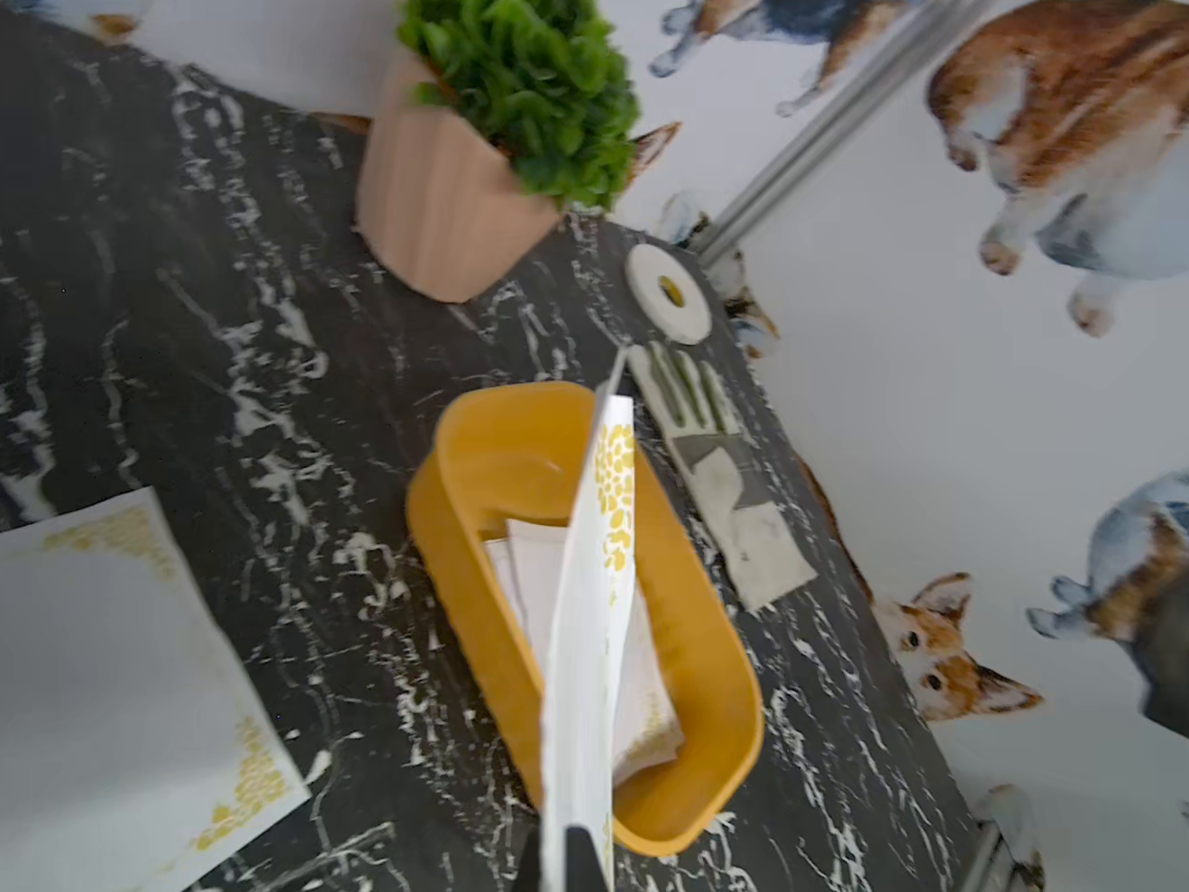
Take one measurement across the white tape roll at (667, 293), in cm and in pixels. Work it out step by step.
True size ≈ 11.9 cm
Opposite edges: (632, 248), (704, 338)
Size in the image = sqrt((704 - 632)^2 + (338 - 248)^2) = 115 px
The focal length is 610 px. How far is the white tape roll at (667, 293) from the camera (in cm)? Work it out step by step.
Depth = focal length * true size / size in the image = 610 * 11.9 / 115 = 63.1 cm
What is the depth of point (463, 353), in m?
0.429
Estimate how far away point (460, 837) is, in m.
0.289
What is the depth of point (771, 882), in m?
0.404
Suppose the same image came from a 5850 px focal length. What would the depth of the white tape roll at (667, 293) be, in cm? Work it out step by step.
Depth = focal length * true size / size in the image = 5850 * 11.9 / 115 = 605.3 cm
